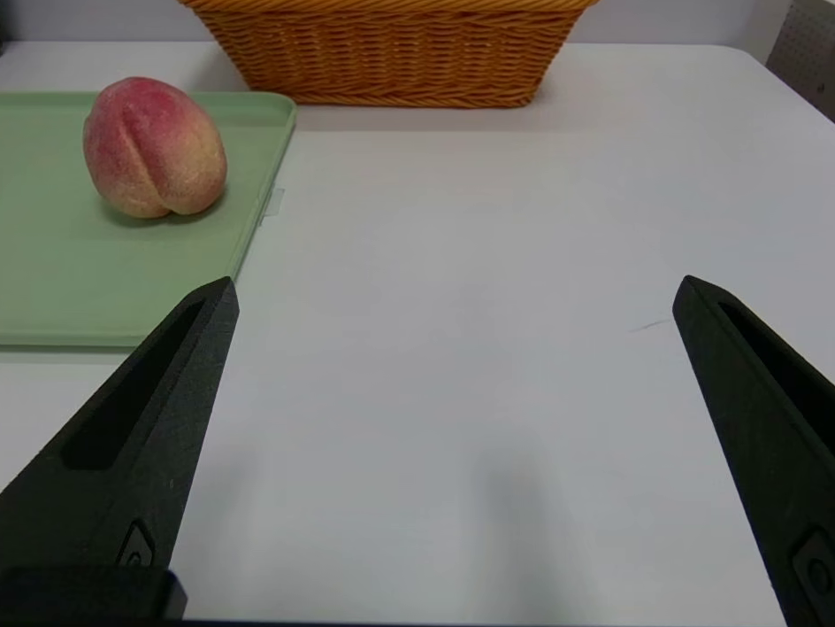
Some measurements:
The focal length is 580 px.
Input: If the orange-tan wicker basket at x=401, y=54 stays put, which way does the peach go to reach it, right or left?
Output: right
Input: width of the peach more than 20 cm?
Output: no
